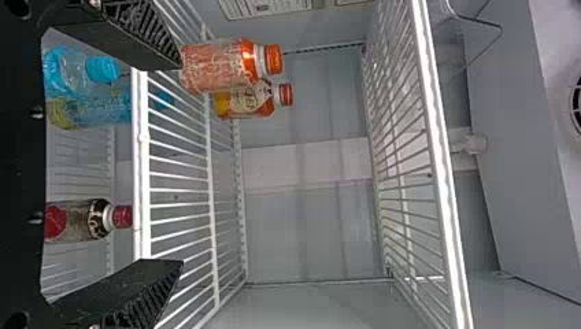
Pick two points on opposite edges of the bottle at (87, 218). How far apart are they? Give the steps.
Physical size ≈ 6.2 cm
Edge pixels: (86, 201), (90, 240)
Size in the image = sqrt((90 - 86)^2 + (240 - 201)^2) = 39 px
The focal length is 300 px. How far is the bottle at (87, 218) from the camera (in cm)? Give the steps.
Distance from the camera = focal length * physical size / size in the image = 300 * 6.2 / 39 = 47.7 cm
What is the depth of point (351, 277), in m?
0.60
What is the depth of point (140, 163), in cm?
29.0
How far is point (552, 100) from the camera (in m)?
0.39
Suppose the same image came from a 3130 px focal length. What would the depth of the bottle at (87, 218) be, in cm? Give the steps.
Distance from the camera = focal length * physical size / size in the image = 3130 * 6.2 / 39 = 497.6 cm
